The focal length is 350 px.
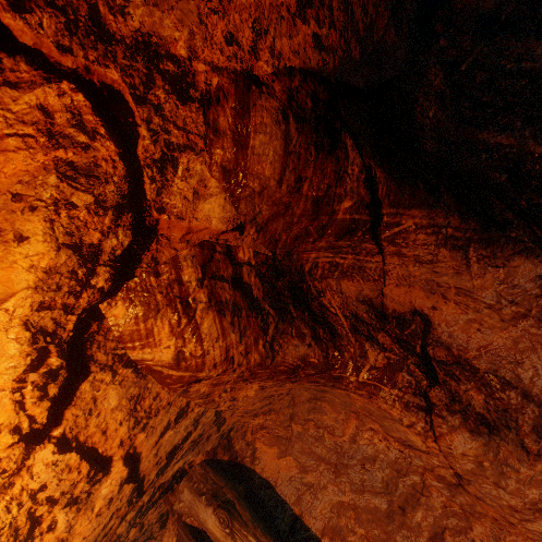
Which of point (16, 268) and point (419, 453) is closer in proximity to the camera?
point (16, 268)

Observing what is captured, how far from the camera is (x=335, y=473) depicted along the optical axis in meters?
2.81

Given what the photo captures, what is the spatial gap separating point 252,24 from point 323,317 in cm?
165

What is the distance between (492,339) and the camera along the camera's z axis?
2192 millimetres

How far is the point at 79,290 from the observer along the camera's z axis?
146 cm

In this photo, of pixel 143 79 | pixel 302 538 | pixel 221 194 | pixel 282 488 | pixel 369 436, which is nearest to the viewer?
pixel 143 79

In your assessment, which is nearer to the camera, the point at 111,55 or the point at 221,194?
the point at 111,55

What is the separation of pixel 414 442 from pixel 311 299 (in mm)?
1132

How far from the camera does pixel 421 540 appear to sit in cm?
244

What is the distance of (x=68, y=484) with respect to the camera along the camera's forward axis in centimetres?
189

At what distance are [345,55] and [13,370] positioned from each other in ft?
6.78

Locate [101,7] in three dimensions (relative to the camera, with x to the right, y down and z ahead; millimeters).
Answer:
(-507, -793, 1027)

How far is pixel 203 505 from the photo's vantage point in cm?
267

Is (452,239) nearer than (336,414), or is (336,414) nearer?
(452,239)

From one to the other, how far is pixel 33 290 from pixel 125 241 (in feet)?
1.22

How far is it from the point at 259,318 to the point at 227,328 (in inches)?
8.6

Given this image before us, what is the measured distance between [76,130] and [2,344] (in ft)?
2.83

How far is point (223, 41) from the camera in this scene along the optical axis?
130cm

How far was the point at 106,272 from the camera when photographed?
148 centimetres

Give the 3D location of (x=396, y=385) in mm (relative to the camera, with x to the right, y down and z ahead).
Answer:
(785, 711, 2195)

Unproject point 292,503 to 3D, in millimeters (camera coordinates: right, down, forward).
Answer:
(182, 1904, 2943)

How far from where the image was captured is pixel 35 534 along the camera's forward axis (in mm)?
1842

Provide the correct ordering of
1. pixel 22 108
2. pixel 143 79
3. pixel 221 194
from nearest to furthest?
pixel 22 108 → pixel 143 79 → pixel 221 194
